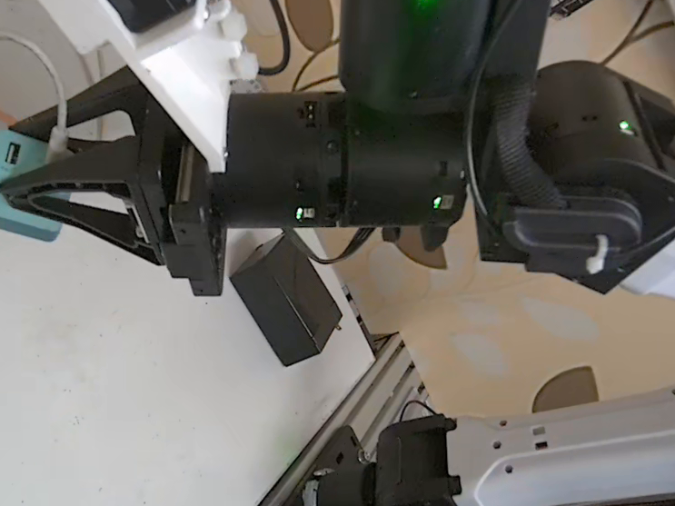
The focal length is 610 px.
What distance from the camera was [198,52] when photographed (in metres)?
0.236

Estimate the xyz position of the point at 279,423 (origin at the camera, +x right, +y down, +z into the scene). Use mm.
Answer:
(-56, 148, 546)

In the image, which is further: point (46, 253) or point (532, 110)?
point (46, 253)

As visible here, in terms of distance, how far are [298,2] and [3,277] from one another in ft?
1.707

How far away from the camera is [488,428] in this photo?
0.467 meters

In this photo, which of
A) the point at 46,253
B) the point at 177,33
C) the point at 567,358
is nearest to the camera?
the point at 177,33

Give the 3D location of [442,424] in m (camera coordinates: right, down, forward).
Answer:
(0.079, 0.127, 0.485)

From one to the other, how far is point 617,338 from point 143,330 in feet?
1.745

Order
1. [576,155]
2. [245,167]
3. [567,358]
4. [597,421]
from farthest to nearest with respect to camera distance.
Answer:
[567,358]
[597,421]
[245,167]
[576,155]

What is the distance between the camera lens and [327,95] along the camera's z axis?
28.7cm

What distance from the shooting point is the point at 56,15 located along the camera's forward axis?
0.210m

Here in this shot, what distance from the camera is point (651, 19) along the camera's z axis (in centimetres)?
63.8

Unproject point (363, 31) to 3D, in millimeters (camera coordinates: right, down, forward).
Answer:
(8, -79, 243)

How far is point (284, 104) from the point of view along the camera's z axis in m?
0.282

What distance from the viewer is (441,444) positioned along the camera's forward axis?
0.475 m

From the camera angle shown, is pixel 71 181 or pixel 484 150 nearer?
pixel 484 150

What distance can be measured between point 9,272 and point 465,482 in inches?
13.58

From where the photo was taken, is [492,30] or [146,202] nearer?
[492,30]

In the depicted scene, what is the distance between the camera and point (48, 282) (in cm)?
39.4

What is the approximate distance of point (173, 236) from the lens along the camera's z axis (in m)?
0.284

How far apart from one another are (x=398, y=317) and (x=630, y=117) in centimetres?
56.7

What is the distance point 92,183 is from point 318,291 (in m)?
0.339

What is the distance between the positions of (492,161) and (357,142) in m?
0.056
